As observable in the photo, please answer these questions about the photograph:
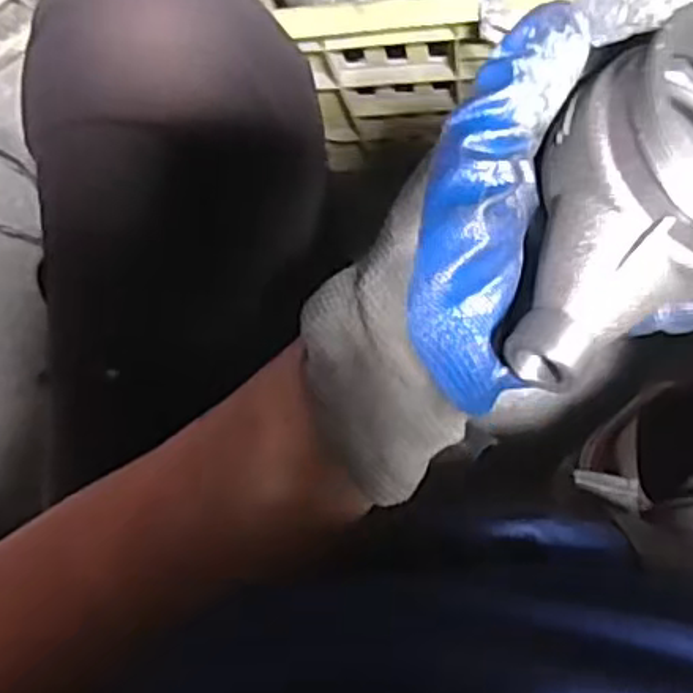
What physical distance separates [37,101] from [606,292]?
0.884ft

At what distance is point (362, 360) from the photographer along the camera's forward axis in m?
0.28

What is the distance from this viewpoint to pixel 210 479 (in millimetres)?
283

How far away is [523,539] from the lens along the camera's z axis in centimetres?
30.3

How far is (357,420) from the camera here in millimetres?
278

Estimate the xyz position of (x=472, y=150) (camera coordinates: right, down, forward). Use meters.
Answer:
(0.041, -0.061, 0.269)

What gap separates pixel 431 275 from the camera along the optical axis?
269mm

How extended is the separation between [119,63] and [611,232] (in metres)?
0.22

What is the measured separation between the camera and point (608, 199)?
0.853ft

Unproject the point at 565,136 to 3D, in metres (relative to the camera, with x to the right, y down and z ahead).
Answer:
(0.073, -0.069, 0.277)

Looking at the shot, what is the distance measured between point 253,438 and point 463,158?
0.358 feet

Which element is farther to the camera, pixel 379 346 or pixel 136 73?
pixel 136 73

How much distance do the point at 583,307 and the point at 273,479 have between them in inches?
4.27

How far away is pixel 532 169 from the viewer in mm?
302

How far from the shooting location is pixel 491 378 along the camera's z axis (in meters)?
0.28

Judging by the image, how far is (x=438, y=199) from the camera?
269 mm

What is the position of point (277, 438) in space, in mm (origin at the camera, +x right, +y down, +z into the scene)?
(-19, 28, 283)

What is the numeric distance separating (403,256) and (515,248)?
0.120 ft

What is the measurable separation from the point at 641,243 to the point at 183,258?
0.596 ft

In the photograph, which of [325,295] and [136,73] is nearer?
[325,295]
